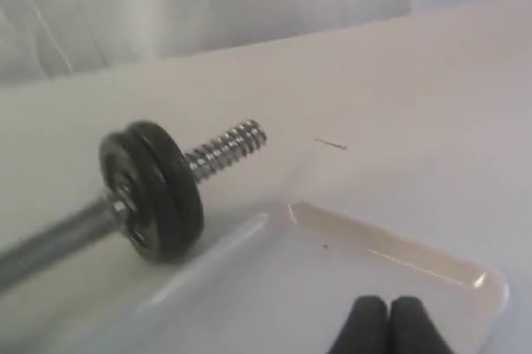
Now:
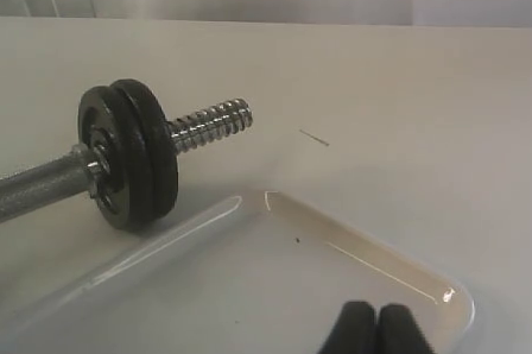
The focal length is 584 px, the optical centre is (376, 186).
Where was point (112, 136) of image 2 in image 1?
[133, 176]
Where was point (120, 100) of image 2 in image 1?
[135, 142]
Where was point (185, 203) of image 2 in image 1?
[214, 226]
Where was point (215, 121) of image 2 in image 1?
[230, 146]
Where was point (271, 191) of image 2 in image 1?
[294, 203]
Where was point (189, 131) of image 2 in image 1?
[206, 159]
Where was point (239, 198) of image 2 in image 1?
[264, 215]
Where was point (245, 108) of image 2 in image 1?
[257, 128]
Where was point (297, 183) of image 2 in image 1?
[318, 192]
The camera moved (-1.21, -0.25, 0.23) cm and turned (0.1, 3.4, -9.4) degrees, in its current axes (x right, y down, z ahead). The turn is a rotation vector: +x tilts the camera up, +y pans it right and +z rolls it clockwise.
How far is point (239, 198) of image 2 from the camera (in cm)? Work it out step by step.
In image 1: (264, 215)
Lens distortion: small
Corrected for the turn = (264, 215) rotated by (-0.1, -3.4, 9.4) degrees = (224, 195)
Disparity in x = 224 − 239 = -15 px
Pixels from centre = 224 − 376 = -152 px
Depth = (focal length × move right − pixels from centre × move ahead) ÷ disparity = (584 × (-1.21) − (-152) × 0.23) ÷ (-15) = (-706.64 − (-34.96)) ÷ (-15) = -671.68 ÷ (-15) = 44.8 cm
